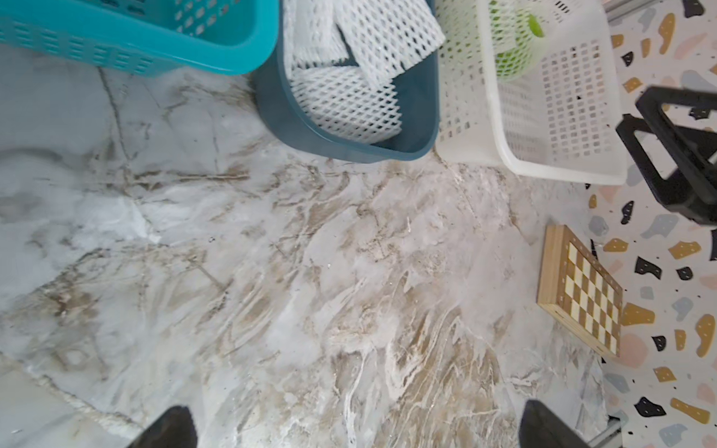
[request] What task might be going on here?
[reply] Possibly sorting things into baskets
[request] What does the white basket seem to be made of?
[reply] Plastic
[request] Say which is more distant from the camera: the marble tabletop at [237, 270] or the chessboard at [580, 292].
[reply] The chessboard
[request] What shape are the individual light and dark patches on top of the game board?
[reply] Small squares
